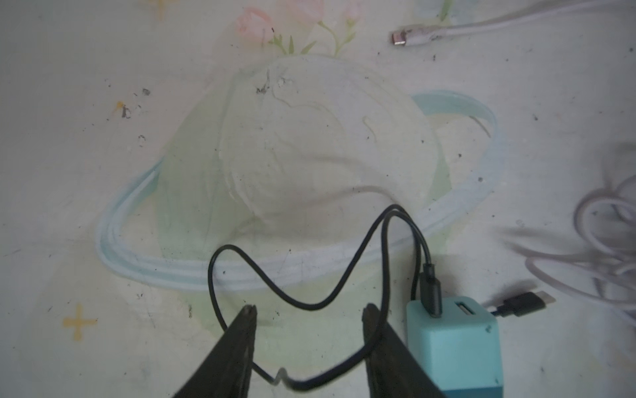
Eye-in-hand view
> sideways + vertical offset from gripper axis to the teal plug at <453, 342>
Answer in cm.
Aligning the claw with the teal plug at <453, 342> in the end effector's frame takes 7.6 centimeters right and 3.1 centimeters down.
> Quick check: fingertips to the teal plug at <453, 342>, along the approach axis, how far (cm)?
The gripper's remaining advance to be level with the teal plug at <453, 342> is 1.0 centimeters.
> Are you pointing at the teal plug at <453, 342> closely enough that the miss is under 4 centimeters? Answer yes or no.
no
